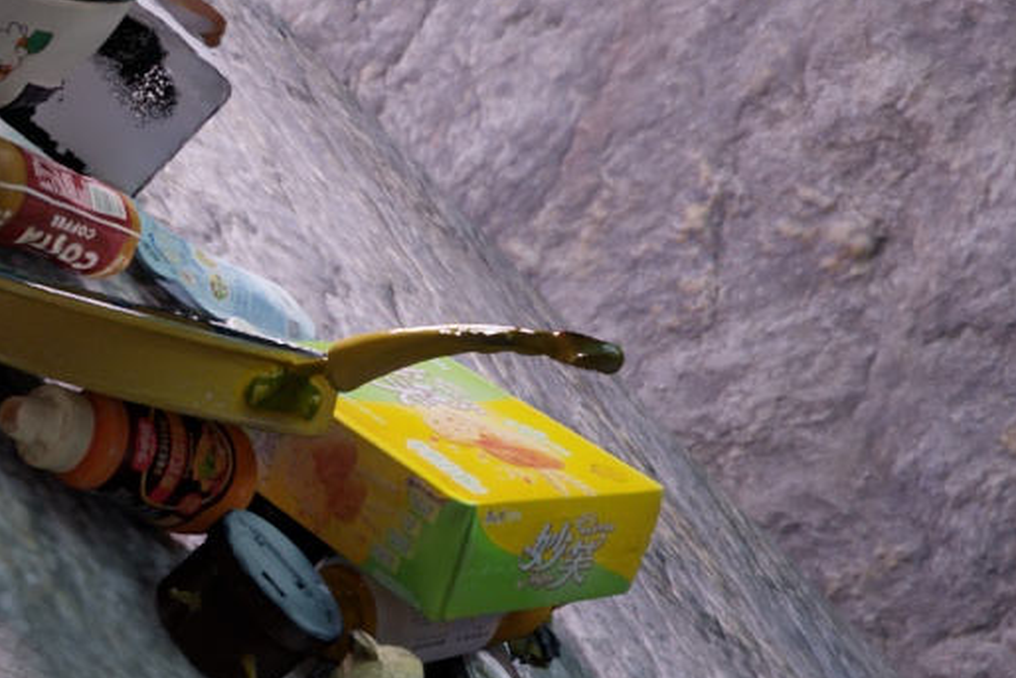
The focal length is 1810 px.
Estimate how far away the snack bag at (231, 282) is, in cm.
129.4
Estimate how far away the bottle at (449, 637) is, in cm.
102.7
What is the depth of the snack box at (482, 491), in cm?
99.7
